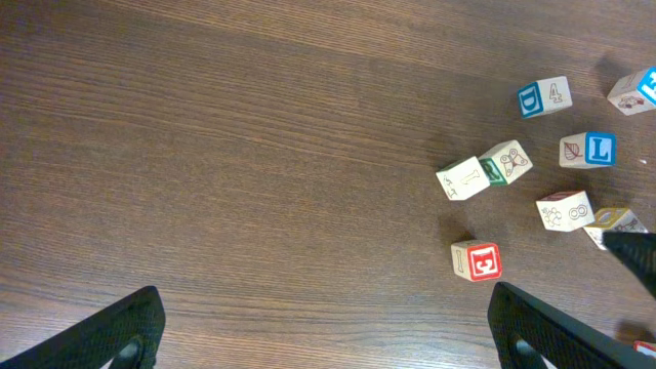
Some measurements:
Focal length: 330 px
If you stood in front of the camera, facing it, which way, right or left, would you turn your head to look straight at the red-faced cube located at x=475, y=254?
left

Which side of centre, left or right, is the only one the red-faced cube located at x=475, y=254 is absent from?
left

